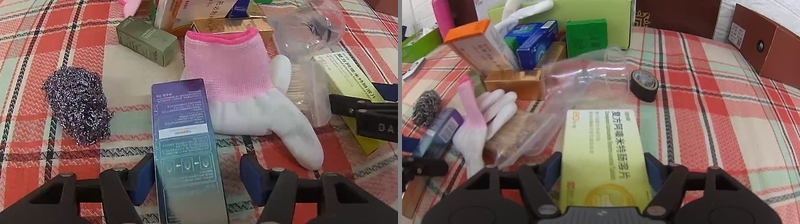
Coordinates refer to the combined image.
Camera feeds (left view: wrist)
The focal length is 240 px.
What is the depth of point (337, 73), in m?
0.22
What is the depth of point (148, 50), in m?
0.21
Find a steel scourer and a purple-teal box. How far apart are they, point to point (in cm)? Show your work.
Steel scourer: at (78, 103), depth: about 14.1 cm
Purple-teal box: at (184, 137), depth: about 14.4 cm
Difference across the image: about 7.2 cm
Depth difference = 14.4 - 14.1 = 0.3 cm
Total distance = sqrt(difference across the image^2 + depth difference^2) = sqrt(7.2^2 + 0.3^2) = 7.2 cm
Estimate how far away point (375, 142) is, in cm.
17.9
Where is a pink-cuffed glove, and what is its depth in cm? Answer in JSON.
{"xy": [234, 82], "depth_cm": 17.8}
